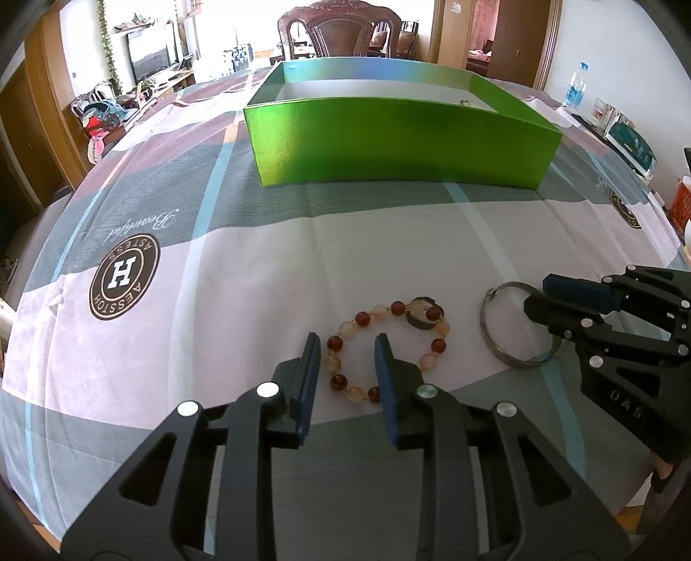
[request] does point [183, 366] sit closer to the lens than the round logo near [124, 276] does
Yes or no?
[reply] yes
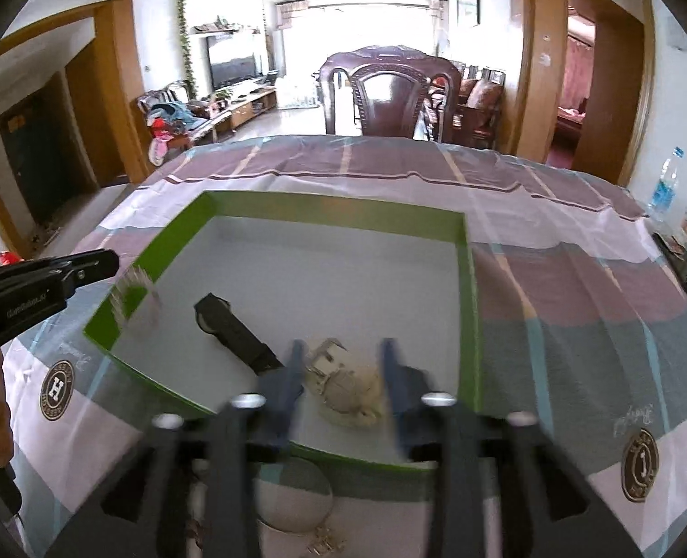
[request] does the black watch strap near [235, 331] sit closer to the lens than the green box near [470, 299] does
Yes or no?
[reply] no
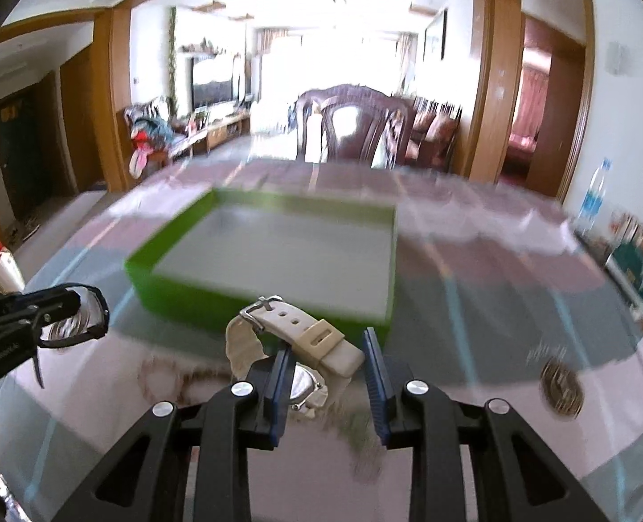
[request] does point [370, 295] sit closer to the lens than the white watch near [289, 334] does
Yes or no?
[reply] no
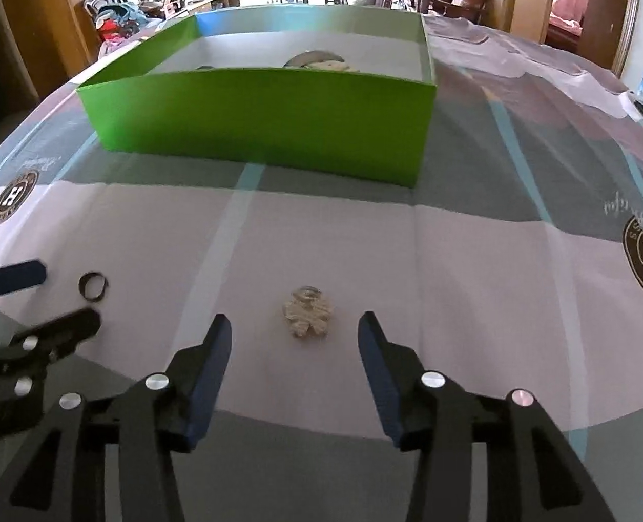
[request] does point [35, 207] sit closer to the lens than point [493, 345] does
Yes or no?
[reply] no
